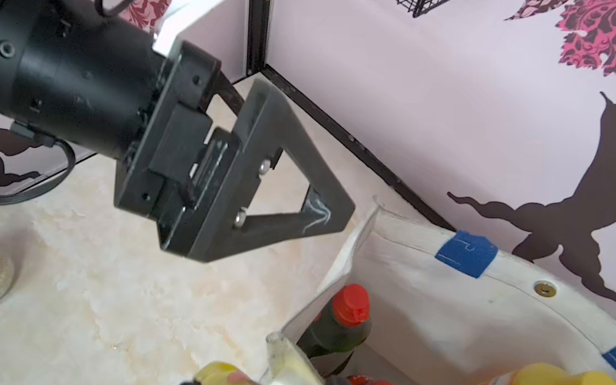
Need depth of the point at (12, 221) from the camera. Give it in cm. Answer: About 48.9 centimeters.
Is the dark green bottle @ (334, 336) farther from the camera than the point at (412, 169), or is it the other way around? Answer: the point at (412, 169)
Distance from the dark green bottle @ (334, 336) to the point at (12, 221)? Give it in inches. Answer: About 19.1 inches, straight-line.
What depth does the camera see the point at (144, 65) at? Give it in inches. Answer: 5.8 inches, roughly.
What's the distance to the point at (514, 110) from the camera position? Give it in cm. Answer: 51.4 centimeters or so.
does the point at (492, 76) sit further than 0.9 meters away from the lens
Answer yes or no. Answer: No
